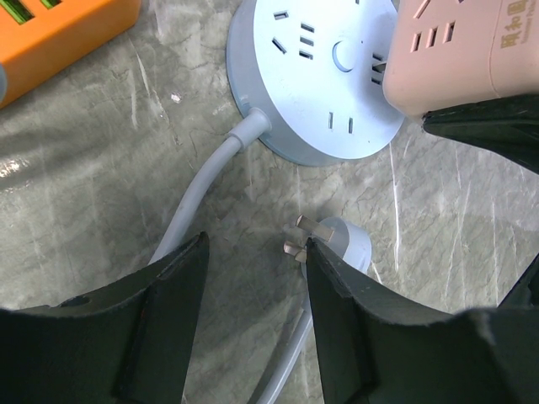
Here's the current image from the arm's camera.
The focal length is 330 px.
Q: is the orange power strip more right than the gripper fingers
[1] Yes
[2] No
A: [2]
